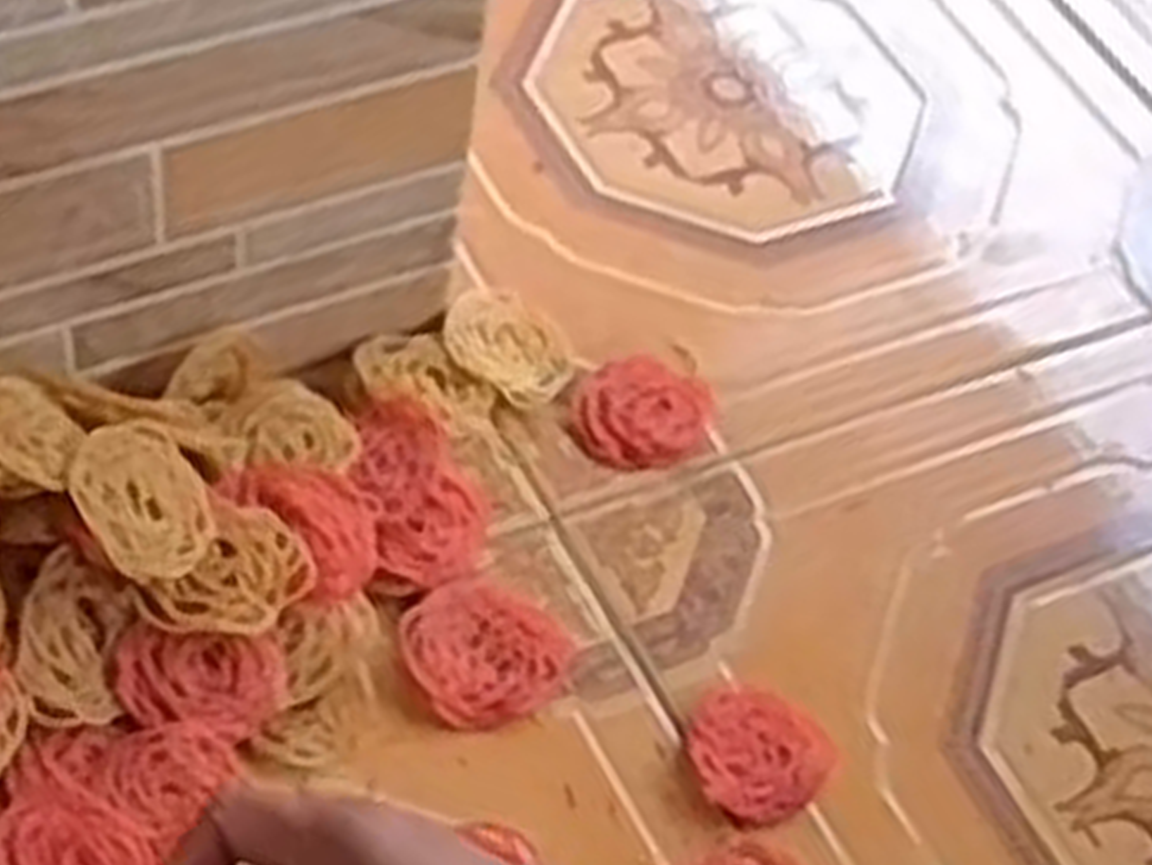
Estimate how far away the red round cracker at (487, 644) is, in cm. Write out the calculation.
Endpoints: (398, 653), (577, 653)
Actual size: about 6.9 cm
Size in pixels = 577 - 398 = 179 px
Focal length: about 1870 px
Depth = focal length * actual size / size in pixels = 1870 * 6.9 / 179 = 72.1 cm
